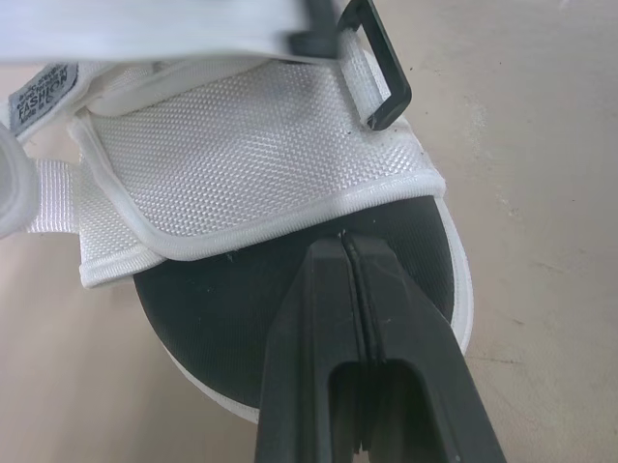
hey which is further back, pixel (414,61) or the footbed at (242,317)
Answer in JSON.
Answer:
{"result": "pixel (414,61)"}
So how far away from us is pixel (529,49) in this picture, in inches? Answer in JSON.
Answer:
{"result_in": 5.7}
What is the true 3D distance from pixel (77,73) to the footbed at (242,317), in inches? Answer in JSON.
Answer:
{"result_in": 3.3}
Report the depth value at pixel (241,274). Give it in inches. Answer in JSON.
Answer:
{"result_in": 4.1}
